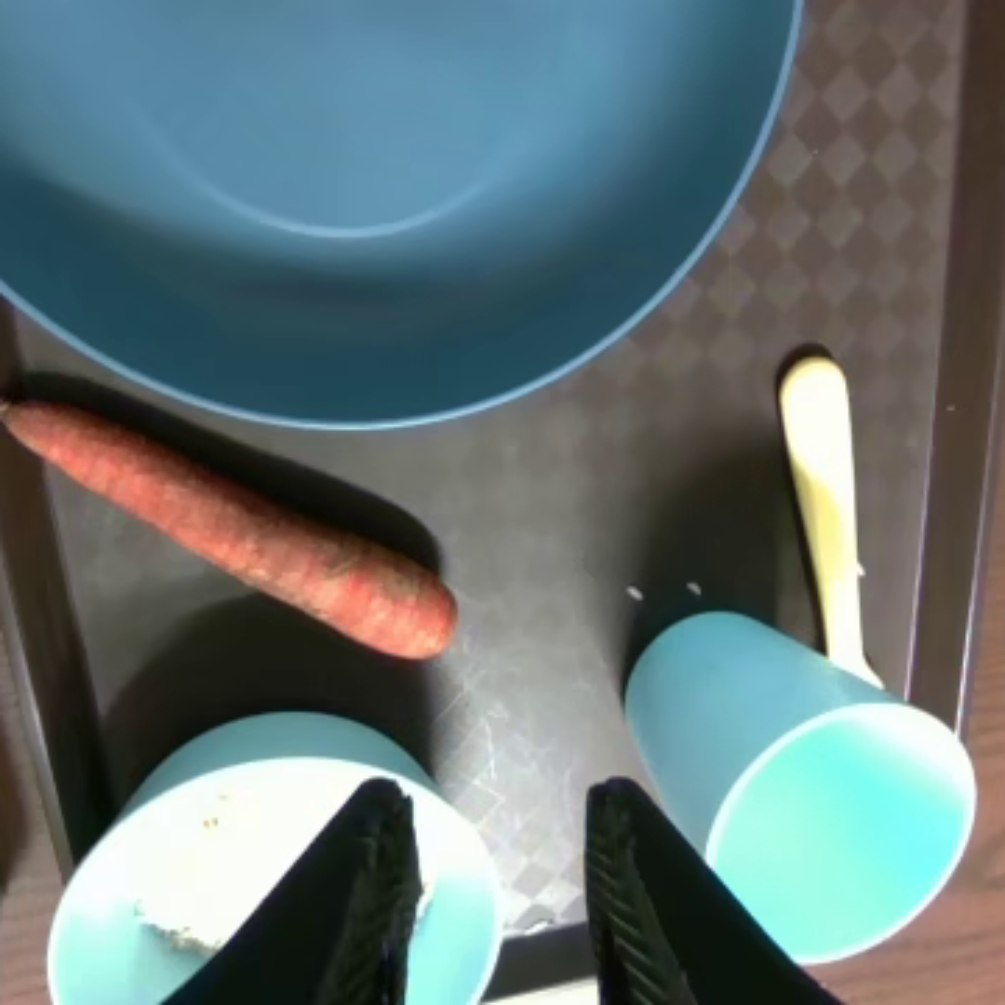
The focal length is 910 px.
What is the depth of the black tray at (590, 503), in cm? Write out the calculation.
Real size ≈ 31.0 cm
Opposite edges: (14, 659), (995, 415)
Size in pixels = √((995 - 14)² + (659 - 415)²) = 1011 px
Depth = focal length · real size / size in pixels = 910 · 31.0 / 1011 = 27.9 cm
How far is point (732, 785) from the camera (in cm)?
21.9
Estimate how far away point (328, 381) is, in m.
0.21
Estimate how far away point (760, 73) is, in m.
0.21
